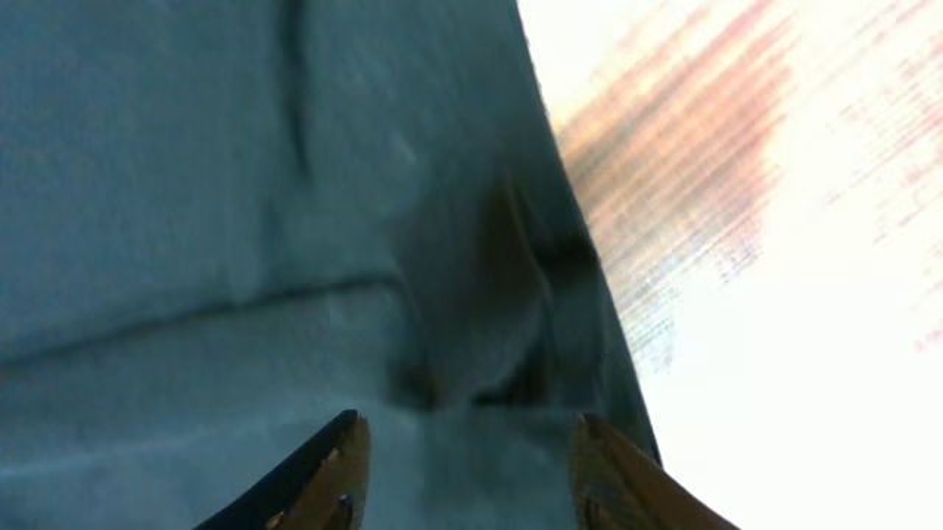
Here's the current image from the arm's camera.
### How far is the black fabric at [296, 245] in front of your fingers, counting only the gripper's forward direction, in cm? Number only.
6.3

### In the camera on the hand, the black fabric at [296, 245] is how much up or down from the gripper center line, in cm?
1.5 up

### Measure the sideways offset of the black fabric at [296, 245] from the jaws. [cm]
5.2 left

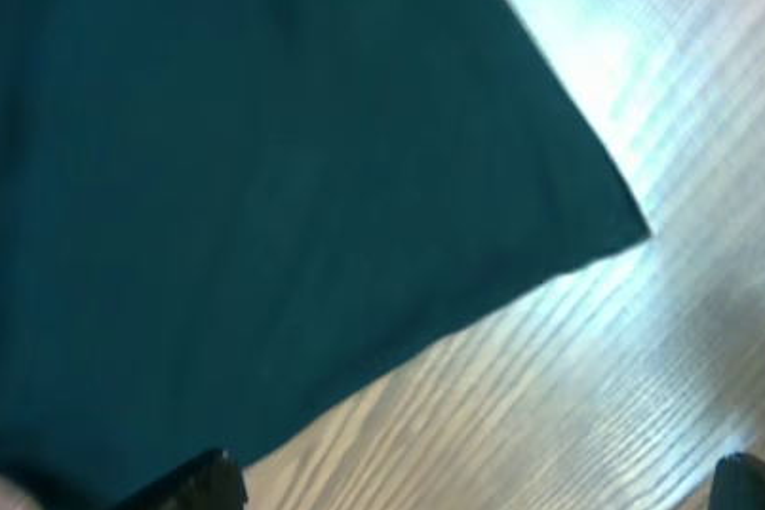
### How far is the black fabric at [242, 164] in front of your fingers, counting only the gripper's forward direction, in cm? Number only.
31.6

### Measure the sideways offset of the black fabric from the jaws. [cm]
15.3 left

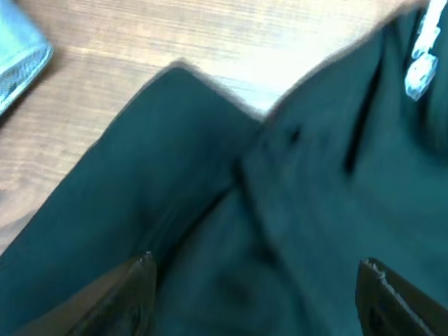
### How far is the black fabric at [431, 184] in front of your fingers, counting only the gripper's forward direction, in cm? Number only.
11.2

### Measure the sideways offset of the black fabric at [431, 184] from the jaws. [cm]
11.2 right

